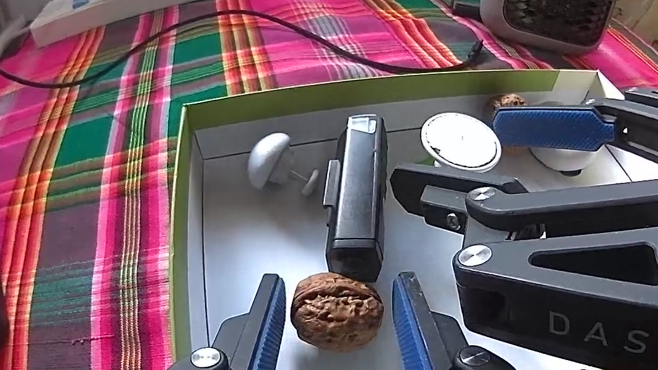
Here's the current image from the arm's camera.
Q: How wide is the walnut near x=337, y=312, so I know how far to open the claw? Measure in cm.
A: Approximately 2.8cm.
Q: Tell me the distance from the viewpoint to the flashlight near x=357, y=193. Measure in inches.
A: Roughly 5.3in from the viewpoint.
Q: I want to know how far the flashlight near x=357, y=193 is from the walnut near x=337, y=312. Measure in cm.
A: I get 4.5cm.
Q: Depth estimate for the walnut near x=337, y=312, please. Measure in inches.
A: Approximately 4.3in.
